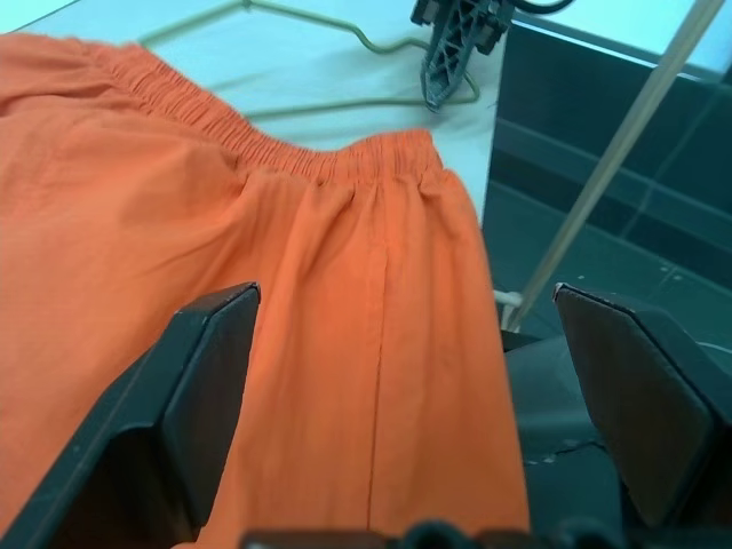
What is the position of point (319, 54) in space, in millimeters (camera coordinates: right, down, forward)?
(-37, -188, 375)

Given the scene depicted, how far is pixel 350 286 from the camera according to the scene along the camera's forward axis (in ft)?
0.650

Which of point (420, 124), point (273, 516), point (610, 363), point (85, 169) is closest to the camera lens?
point (610, 363)

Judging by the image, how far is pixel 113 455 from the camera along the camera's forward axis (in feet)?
0.189

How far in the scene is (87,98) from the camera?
0.250 metres

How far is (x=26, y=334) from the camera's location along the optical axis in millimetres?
163

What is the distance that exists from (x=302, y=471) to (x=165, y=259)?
100 millimetres

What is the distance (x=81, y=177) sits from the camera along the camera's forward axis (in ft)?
0.665

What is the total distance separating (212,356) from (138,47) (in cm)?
28.8

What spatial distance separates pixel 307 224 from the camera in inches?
8.20

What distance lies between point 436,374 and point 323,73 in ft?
0.901

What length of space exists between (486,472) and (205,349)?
12.5cm

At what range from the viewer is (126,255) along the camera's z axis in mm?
180

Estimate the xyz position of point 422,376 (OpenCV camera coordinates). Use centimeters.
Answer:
(2.2, 3.8, 17.3)

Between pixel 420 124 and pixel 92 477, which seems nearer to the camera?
pixel 92 477

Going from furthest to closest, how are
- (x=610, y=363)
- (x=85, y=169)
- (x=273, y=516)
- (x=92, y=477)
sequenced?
(x=85, y=169), (x=273, y=516), (x=610, y=363), (x=92, y=477)

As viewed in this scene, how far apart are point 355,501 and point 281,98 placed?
0.277 meters

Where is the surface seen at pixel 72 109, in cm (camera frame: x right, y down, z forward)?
(-15.0, -8.7, 22.9)

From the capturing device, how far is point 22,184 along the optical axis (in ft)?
0.636

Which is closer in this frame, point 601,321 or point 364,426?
point 601,321

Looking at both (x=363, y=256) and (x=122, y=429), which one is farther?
(x=363, y=256)

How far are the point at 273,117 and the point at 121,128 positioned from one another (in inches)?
4.49

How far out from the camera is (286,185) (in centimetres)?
22.6
